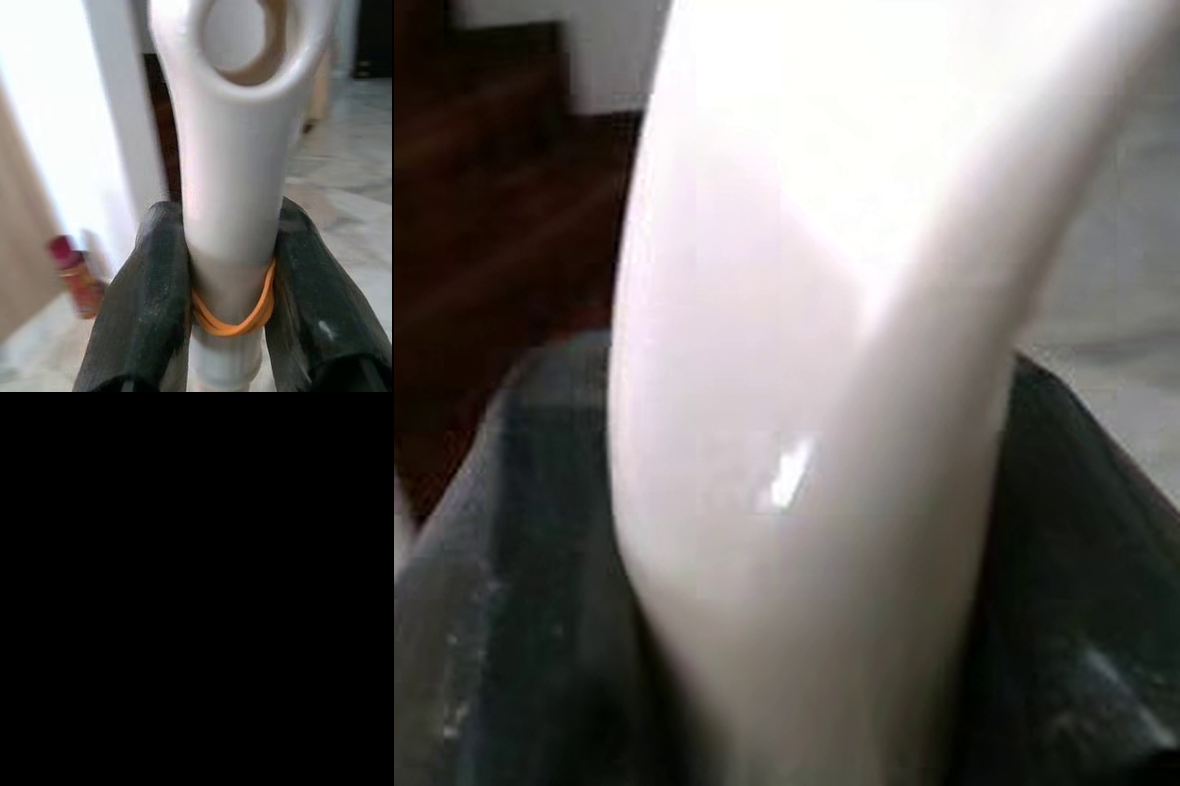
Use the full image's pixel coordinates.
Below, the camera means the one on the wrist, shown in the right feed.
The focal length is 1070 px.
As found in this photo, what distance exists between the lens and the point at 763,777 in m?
0.067

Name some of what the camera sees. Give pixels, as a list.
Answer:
- glossy white broom handle [902,288]

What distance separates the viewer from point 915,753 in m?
0.068

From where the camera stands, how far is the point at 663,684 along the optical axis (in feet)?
0.217

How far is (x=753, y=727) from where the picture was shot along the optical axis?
0.065m
